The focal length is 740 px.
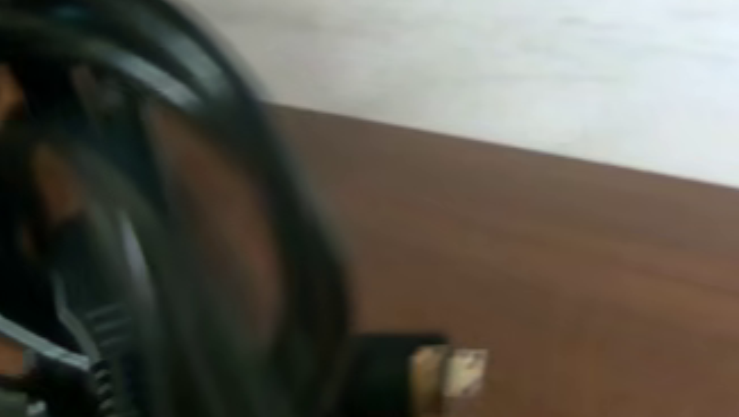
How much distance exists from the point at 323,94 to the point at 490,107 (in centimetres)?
22.2

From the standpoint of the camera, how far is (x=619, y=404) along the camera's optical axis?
52.0 centimetres

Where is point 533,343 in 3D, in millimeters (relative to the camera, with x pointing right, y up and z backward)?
(125, -104, -574)

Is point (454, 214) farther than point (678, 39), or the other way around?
point (454, 214)

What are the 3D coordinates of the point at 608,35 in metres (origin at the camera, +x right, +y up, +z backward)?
(0.190, 0.139, -0.612)

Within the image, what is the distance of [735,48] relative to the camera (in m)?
0.560

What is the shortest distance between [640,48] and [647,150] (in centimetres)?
10.2

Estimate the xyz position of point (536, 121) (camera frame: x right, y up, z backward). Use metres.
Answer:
(0.155, 0.082, -0.713)

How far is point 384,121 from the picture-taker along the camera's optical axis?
0.842 m

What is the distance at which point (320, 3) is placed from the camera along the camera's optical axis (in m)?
0.773

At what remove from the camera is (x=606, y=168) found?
697 mm

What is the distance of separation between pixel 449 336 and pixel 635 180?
0.744ft

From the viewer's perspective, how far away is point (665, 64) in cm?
60.1

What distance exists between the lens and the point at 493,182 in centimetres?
72.4

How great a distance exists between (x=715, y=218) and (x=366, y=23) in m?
0.370

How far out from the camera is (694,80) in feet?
1.956

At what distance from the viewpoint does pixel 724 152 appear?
62.2 centimetres

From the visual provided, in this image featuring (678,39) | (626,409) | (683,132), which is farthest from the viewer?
(683,132)

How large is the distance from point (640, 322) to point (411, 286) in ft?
0.616

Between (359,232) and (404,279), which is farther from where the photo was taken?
(359,232)

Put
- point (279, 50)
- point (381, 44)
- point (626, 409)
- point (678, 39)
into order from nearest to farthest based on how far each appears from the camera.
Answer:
point (626, 409) → point (678, 39) → point (381, 44) → point (279, 50)

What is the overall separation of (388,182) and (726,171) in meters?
0.306
